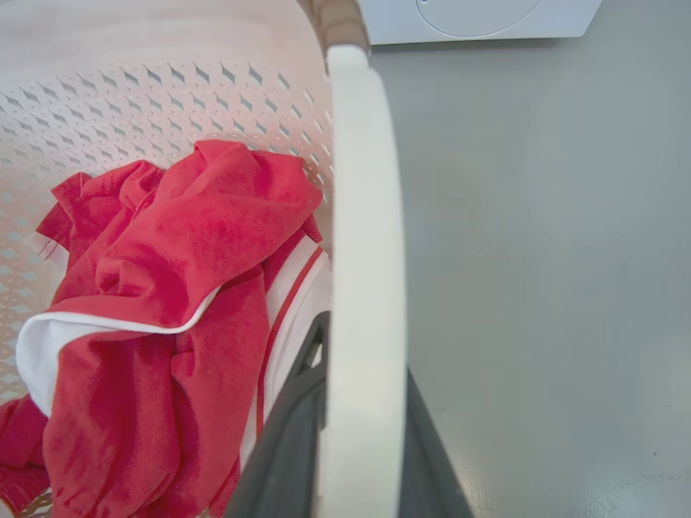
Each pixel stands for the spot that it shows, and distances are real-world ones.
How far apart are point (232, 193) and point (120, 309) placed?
0.07 metres

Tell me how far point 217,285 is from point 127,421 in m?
0.06

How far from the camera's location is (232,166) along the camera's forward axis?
16.3cm

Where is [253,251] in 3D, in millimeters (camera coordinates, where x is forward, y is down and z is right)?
(152, -3, -40)

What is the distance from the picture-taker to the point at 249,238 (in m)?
0.15

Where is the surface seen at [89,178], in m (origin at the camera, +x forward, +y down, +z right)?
(0.216, -0.050, -0.158)

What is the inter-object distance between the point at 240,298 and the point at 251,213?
0.04 metres

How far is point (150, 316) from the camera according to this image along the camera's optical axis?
13.2cm

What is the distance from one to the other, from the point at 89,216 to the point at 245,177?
0.12 metres

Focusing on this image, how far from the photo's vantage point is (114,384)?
0.13 meters

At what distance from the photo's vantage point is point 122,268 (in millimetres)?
140

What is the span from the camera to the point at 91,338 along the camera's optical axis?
0.13 metres

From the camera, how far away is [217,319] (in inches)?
5.73

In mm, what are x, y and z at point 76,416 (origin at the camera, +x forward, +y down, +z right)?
(124, 59, -101)

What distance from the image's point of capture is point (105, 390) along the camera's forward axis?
0.13 metres

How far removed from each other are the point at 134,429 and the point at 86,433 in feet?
0.05

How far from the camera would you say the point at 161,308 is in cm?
13.6
